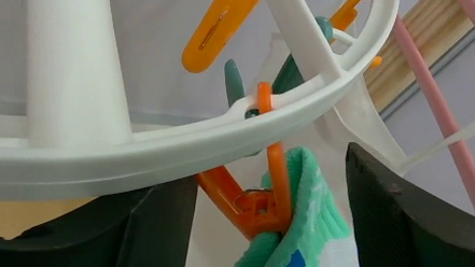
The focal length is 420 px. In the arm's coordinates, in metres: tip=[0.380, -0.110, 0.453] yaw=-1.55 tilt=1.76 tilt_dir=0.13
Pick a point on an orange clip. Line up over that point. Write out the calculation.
Orange clip: pixel (263, 211)
Spot straight below the gripper: (267, 153)
Gap right in the image: about -0.003 m
Gap up in the image: about -0.027 m
Image right, in the arm's axes = (cos(yaw), sin(yaw)) = (cos(-1.55), sin(-1.55)) = (0.021, -1.000)
Image up, in the arm's axes = (-sin(yaw), cos(yaw)) = (1.000, 0.021)
Move = gap right * image right + gap up * image up = -0.003 * (0.021, -1.000) + (-0.027) * (1.000, 0.021) = (-0.027, 0.002) m
New position = tip + move = (0.380, -0.110) + (-0.027, 0.002) = (0.353, -0.108) m
Distance to move = sqrt((-0.027)^2 + 0.002^2) = 0.027 m
Lined up already (within 0.02 m)? 0.027 >= 0.02, so no
